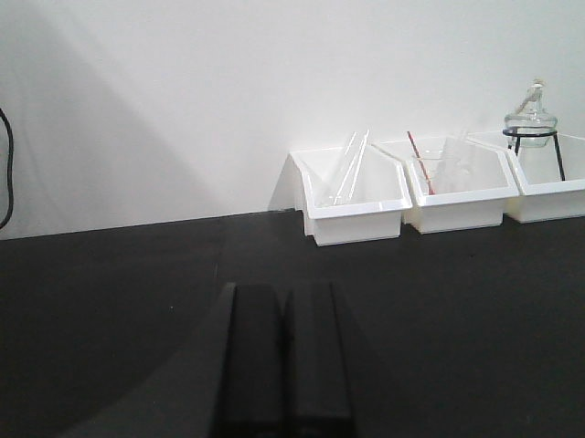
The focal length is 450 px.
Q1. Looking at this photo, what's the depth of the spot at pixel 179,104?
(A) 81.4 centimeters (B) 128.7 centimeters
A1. (A) 81.4 centimeters

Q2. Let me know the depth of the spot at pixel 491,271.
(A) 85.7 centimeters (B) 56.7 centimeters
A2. (B) 56.7 centimeters

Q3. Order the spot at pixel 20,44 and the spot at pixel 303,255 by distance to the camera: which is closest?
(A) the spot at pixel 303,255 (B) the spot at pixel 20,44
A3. (A) the spot at pixel 303,255

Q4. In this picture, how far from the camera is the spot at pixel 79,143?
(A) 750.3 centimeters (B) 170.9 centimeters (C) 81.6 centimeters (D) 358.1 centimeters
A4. (C) 81.6 centimeters

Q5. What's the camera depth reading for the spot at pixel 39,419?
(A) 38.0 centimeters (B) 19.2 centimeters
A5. (A) 38.0 centimeters

